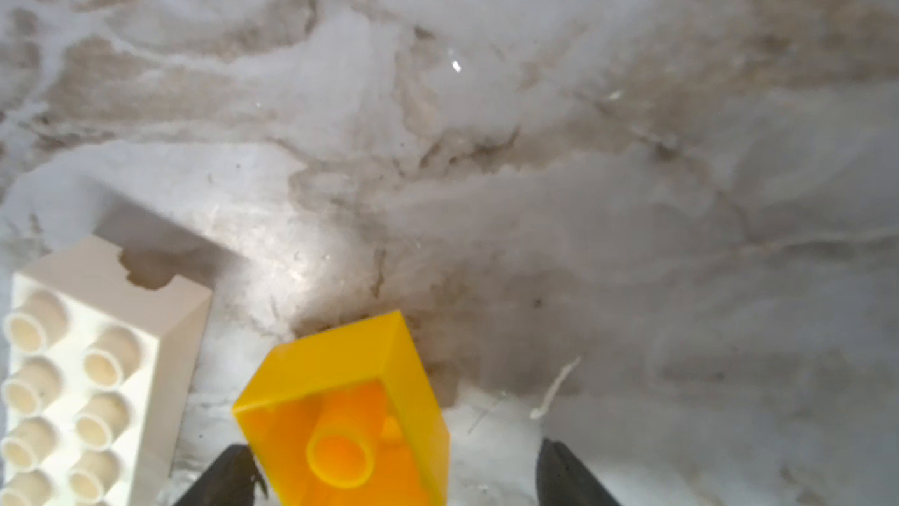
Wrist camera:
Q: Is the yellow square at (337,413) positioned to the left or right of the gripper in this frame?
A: left
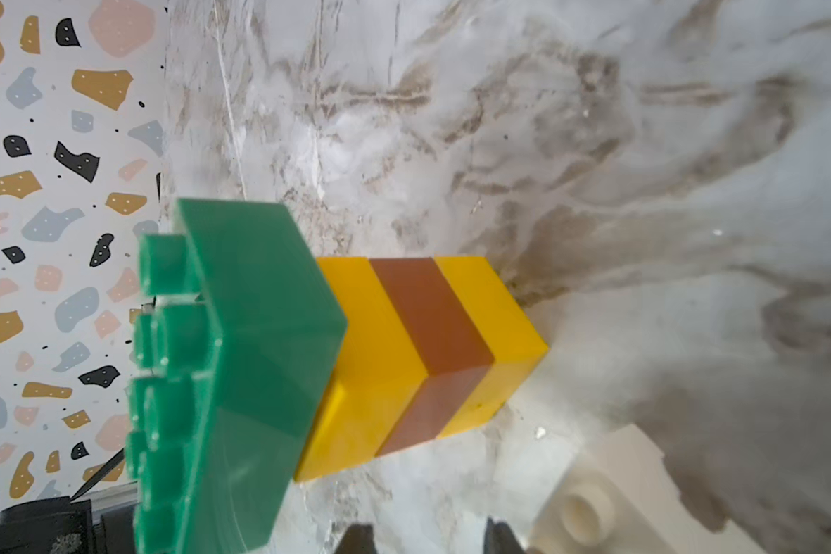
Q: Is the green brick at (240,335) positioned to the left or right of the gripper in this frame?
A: left
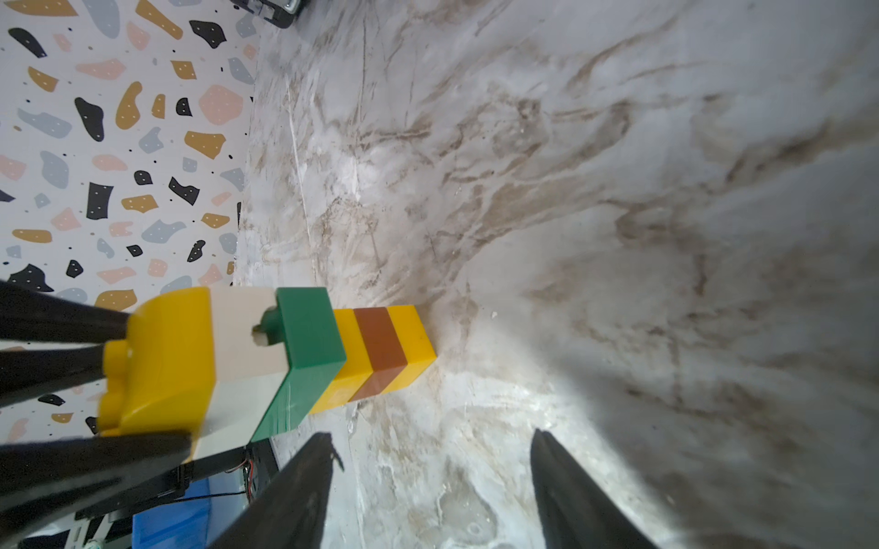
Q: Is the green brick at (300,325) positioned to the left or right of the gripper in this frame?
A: left
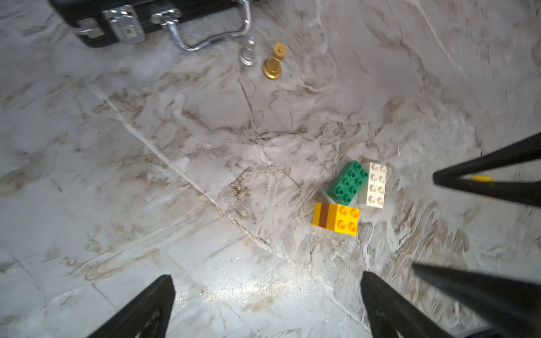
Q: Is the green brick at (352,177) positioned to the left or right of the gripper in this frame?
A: right
